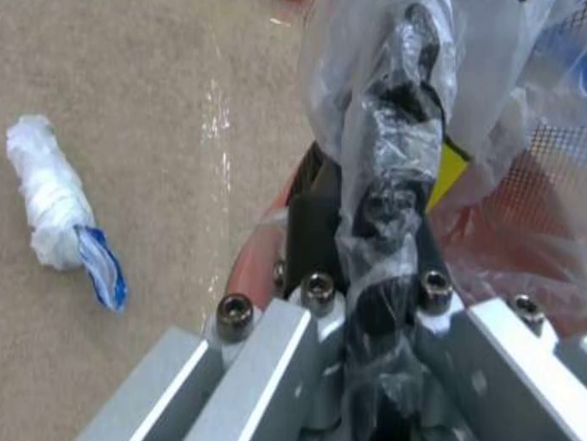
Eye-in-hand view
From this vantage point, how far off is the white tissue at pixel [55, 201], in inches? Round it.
18 inches
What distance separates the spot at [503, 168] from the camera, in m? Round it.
0.18 metres
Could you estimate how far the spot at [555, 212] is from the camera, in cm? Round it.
18 centimetres
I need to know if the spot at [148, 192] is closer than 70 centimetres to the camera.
yes
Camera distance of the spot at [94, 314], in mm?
477 millimetres
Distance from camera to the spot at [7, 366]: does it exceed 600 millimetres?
no
